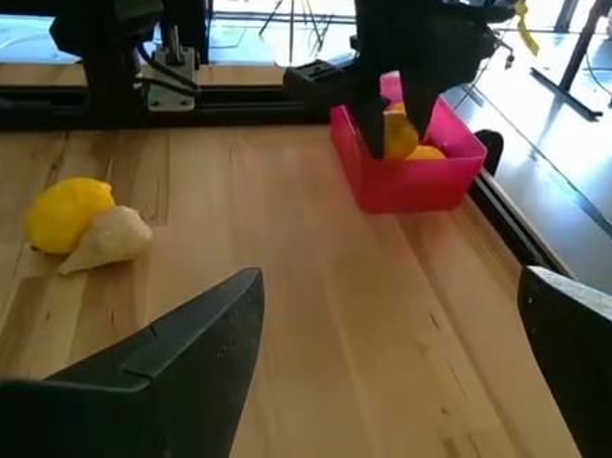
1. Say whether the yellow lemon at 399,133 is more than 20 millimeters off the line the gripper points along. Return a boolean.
True
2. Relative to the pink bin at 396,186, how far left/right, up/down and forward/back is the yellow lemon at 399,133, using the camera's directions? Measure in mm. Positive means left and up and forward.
-1, 45, -23
